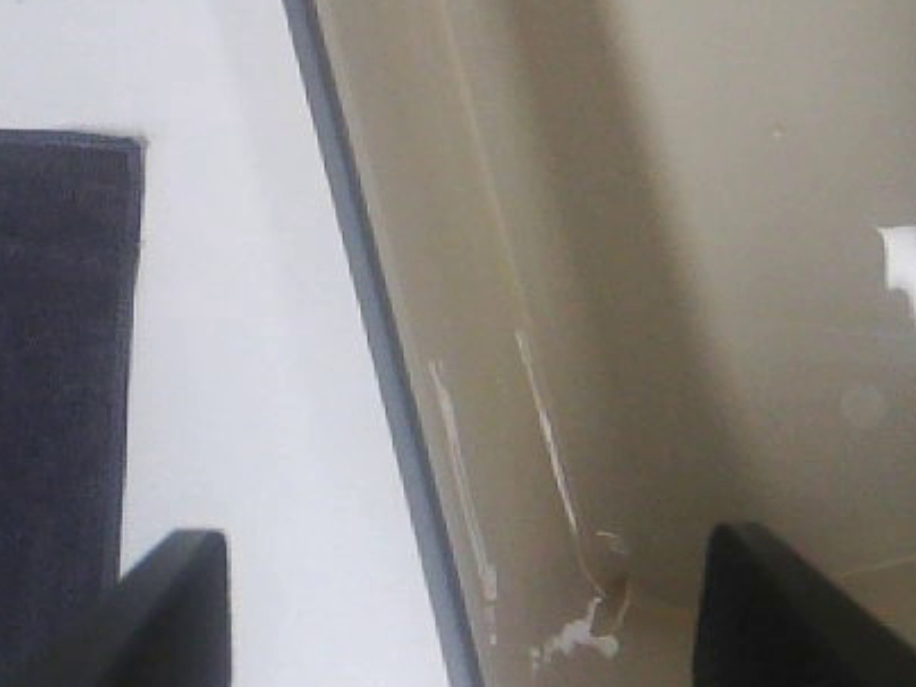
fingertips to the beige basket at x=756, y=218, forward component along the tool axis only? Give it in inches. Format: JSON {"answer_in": 10.9}
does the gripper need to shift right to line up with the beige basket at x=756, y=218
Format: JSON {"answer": true}
